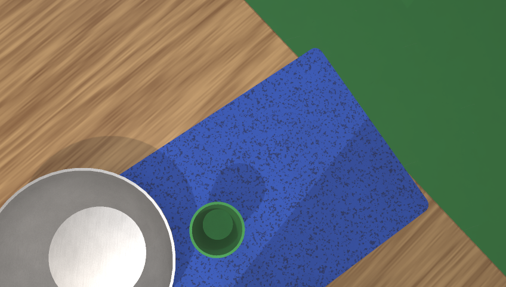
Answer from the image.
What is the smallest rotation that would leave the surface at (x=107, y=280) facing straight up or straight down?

0°

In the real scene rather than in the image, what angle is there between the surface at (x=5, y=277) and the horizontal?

61°

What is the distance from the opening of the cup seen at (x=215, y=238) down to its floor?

7.1 centimetres

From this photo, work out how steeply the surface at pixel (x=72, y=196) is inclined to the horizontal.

49°

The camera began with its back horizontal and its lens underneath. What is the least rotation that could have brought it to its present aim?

8°

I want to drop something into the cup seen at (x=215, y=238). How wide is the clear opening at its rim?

4.7 centimetres

